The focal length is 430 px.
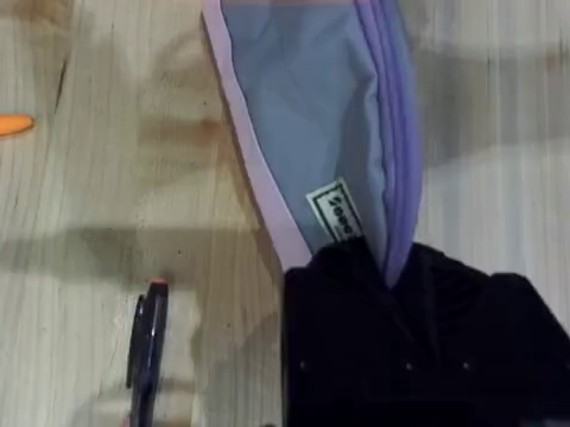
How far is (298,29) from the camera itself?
0.19m

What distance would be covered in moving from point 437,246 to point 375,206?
0.394 ft

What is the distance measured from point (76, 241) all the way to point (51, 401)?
0.265 feet

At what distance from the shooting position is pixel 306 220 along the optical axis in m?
0.20

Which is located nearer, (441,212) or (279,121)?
(279,121)

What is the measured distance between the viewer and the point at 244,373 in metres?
0.24

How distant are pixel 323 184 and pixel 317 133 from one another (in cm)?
2.3

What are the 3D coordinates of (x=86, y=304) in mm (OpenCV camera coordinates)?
(-104, 48, 223)

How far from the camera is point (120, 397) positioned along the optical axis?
22.0cm

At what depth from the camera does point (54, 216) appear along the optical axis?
0.743 feet

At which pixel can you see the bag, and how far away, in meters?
(312, 119), 0.194 meters

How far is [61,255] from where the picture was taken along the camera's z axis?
224mm

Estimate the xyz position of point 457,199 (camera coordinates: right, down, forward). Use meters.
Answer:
(0.113, -0.009, 0.286)

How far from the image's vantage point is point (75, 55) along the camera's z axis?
0.797ft

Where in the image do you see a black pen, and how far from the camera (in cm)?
(147, 349), 22.1 cm

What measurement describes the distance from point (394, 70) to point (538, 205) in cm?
18.9

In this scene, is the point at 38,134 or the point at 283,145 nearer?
the point at 283,145

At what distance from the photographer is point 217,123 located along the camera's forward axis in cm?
25.6

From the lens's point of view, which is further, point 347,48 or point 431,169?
point 431,169
